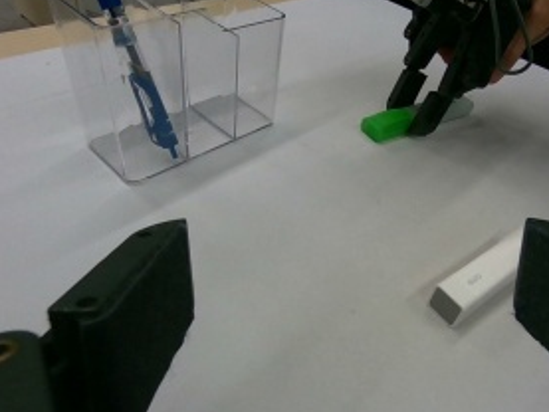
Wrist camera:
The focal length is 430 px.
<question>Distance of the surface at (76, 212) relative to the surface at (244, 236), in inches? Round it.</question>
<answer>It's about 4 inches.</answer>
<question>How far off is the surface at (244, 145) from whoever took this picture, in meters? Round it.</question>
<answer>The camera is 0.33 meters from the surface at (244, 145).</answer>
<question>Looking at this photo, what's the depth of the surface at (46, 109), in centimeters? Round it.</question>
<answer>I'd say 34 centimeters.</answer>
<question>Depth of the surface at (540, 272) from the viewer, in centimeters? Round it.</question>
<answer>Maybe 8 centimeters.</answer>
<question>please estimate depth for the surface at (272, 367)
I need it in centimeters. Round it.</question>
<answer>Looks like 20 centimeters.</answer>
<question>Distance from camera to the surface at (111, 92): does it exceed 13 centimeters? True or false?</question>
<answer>True</answer>
